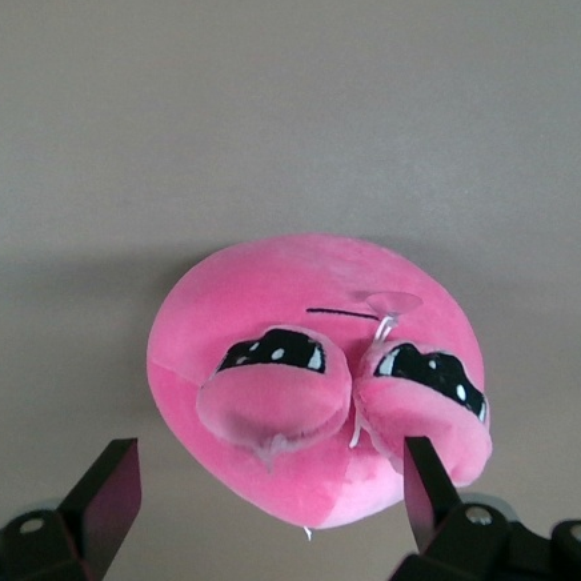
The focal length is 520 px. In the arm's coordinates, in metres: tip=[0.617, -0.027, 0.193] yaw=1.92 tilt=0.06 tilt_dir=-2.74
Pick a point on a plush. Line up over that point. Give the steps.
Plush: at (307, 351)
Where the gripper would land: (273, 436)
Error right in the image ≈ 0.012 m
Error up in the image ≈ 0.024 m
Image right, in the arm's axes = (cos(yaw), sin(yaw)) = (cos(1.92), sin(1.92)) = (-0.342, 0.940)
Image up, in the arm's axes = (-sin(yaw), cos(yaw)) = (-0.940, -0.342)
Move = error right · image right + error up · image up = 0.012 · (-0.342, 0.940) + 0.024 · (-0.940, -0.342) = (-0.027, 0.003) m
Target = tip + move = (0.617, -0.027) + (-0.027, 0.003) = (0.590, -0.024) m
Length of the move = √((-0.027)² + 0.003²) = 0.027 m
Lined up before moving (within 0.02 m)? 0.027 ≥ 0.02, so no
